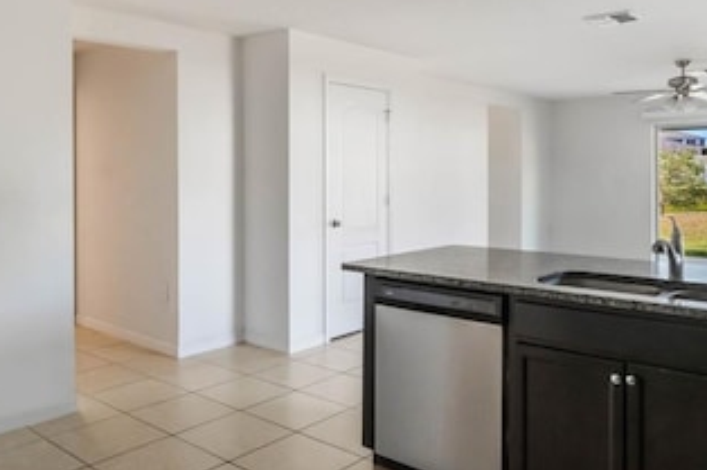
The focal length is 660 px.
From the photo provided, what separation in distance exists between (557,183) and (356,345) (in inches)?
194

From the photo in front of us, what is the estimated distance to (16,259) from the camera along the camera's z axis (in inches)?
132

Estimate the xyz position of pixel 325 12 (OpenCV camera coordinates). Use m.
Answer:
(-0.18, -1.42, 4.07)

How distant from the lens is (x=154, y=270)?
190 inches

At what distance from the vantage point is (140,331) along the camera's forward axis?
5009 mm

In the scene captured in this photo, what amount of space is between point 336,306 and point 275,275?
2.07ft

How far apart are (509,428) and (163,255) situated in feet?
9.74

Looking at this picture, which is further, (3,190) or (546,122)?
(546,122)

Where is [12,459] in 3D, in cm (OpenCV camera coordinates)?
(-157, 102, 306)

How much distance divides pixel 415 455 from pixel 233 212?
263cm

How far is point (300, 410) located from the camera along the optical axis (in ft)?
12.3

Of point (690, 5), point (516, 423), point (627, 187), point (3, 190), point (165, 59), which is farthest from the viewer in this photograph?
point (627, 187)

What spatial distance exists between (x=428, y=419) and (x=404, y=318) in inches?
16.7

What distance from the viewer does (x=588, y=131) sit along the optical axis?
8.59 metres

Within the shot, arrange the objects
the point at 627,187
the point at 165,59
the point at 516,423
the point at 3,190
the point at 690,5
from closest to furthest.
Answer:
1. the point at 516,423
2. the point at 3,190
3. the point at 690,5
4. the point at 165,59
5. the point at 627,187

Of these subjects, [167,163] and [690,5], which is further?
[167,163]

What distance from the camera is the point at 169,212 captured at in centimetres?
464

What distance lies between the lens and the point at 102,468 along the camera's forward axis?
2.98 metres

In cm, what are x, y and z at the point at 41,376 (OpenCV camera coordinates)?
(-165, 74, 349)

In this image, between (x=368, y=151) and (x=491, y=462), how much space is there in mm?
3206

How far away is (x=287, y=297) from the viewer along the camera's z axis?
4.79m

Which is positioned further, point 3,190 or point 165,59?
point 165,59

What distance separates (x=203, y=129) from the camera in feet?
15.4
